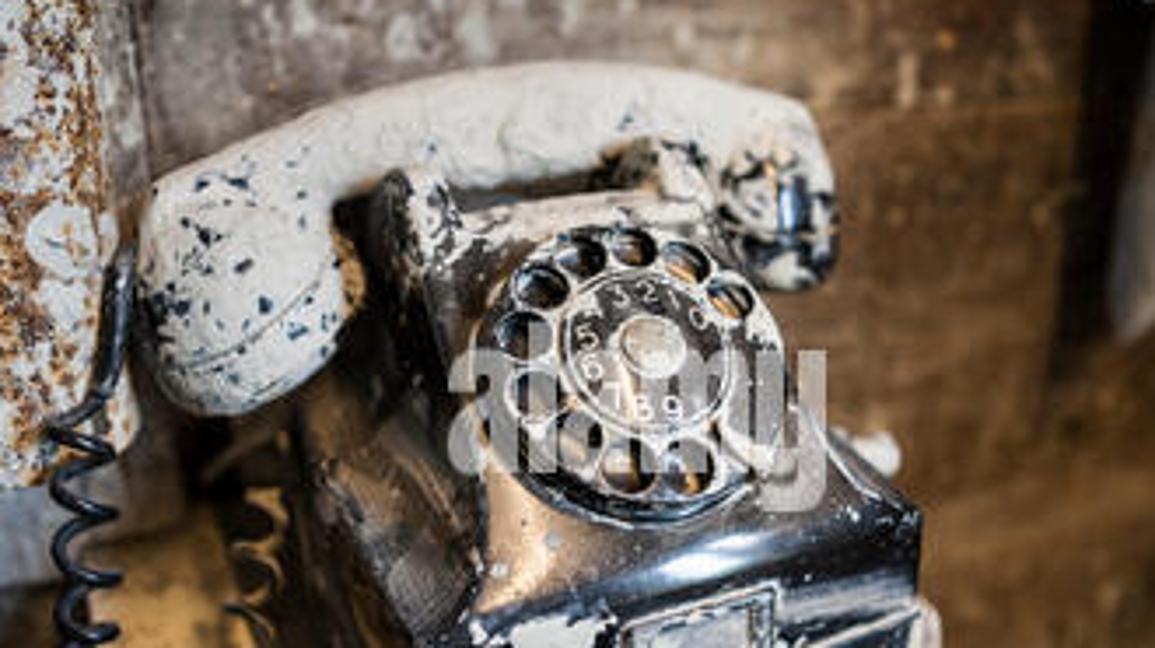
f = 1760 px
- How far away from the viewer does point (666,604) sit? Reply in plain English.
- The camera is 459mm from point (666,604).
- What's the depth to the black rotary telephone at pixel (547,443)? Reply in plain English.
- Around 468mm.
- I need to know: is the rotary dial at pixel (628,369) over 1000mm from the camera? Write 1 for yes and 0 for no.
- 0
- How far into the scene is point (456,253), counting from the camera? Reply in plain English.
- Depth: 485mm.
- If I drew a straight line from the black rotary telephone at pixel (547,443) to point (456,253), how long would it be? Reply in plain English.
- Best guess: 61mm.
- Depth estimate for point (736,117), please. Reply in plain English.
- I'd say 540mm.
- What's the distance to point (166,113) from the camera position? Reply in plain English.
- I'd say 546mm.
